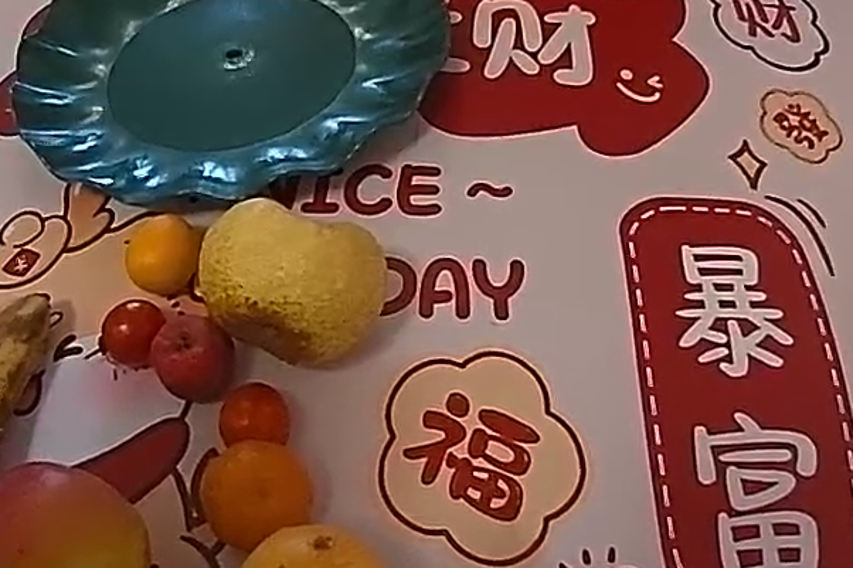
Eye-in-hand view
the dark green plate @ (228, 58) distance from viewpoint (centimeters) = 45.2
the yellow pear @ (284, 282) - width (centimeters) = 7.1
